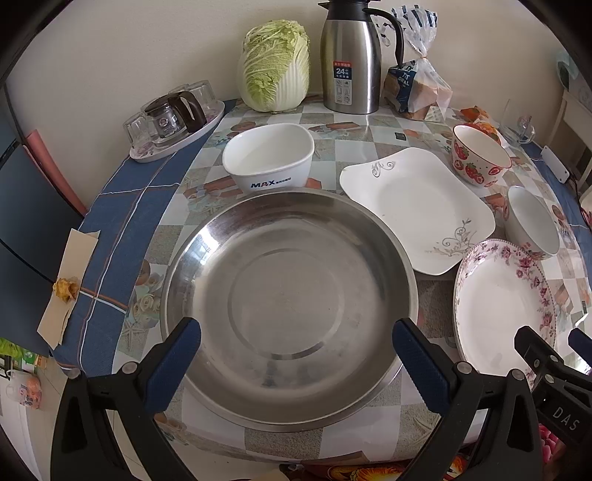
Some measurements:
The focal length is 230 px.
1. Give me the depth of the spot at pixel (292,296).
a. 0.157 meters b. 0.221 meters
b.
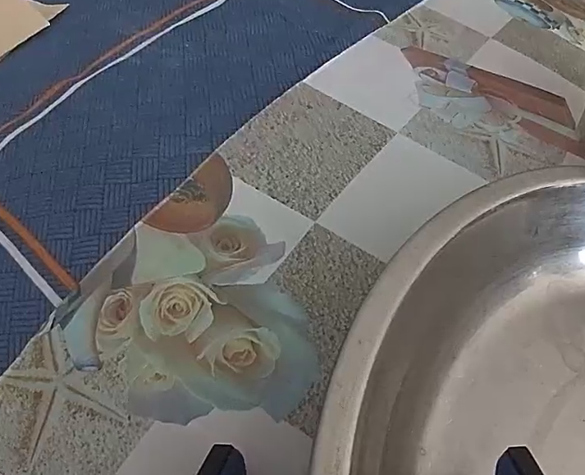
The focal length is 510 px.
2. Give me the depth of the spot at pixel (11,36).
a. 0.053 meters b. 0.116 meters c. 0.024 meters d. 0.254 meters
d.
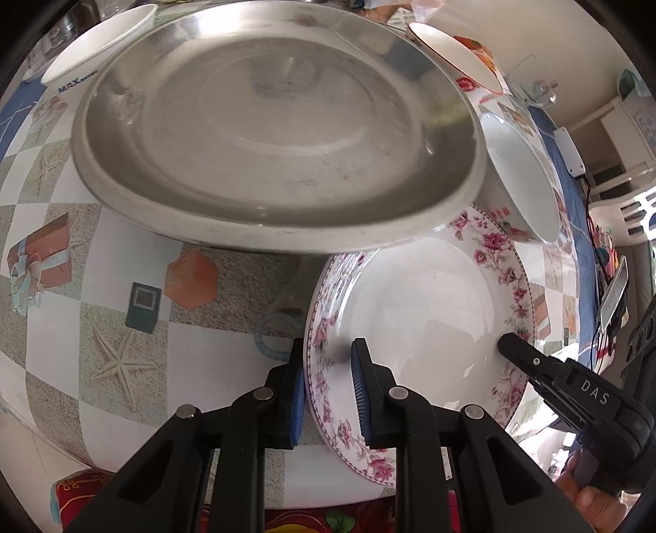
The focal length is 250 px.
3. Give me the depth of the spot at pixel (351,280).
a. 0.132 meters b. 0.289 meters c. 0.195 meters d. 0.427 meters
a.
